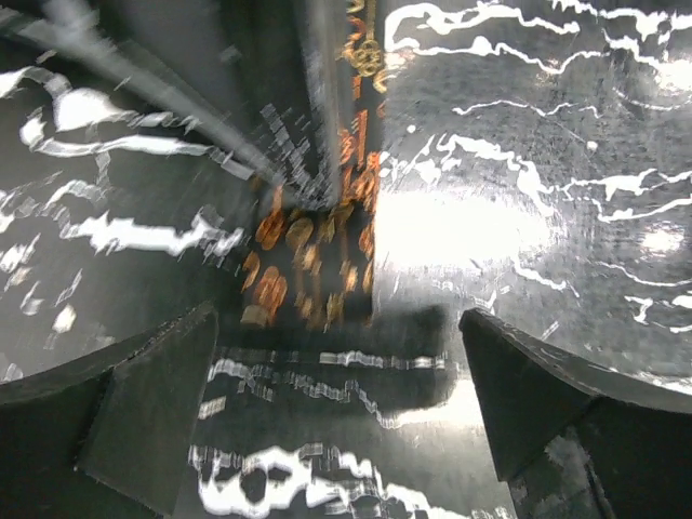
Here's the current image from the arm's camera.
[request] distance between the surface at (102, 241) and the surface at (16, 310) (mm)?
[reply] 42
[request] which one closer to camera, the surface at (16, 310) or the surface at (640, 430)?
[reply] surface at (640, 430)
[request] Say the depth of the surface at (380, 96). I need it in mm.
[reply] 165
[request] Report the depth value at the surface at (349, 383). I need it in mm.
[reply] 167
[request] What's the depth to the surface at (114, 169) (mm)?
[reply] 160
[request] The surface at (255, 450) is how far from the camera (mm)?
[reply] 166
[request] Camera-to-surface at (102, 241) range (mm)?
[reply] 160
